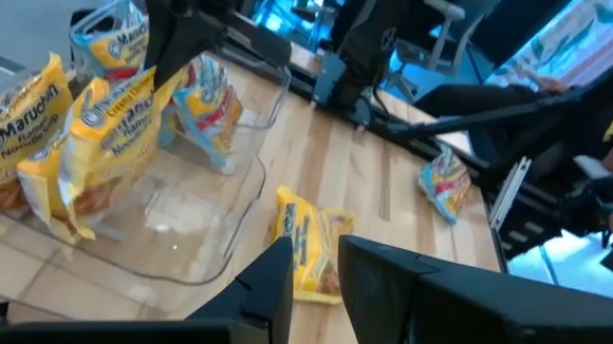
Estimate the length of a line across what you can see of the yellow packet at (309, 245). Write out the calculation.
Real span ~ 12.4 cm
Edge pixels: (302, 299), (315, 206)
Span in the image = sqrt((315 - 302)**2 + (299 - 206)**2) = 94 px
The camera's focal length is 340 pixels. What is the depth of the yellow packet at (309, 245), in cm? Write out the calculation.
Distance = focal length * real span / span in the image = 340 * 12.4 / 94 = 44.9 cm
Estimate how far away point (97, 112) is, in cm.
27.0
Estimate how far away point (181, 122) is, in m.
0.443
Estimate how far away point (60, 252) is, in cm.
34.4
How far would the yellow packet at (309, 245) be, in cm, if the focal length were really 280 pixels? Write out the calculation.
Distance = focal length * real span / span in the image = 280 * 12.4 / 94 = 36.9 cm
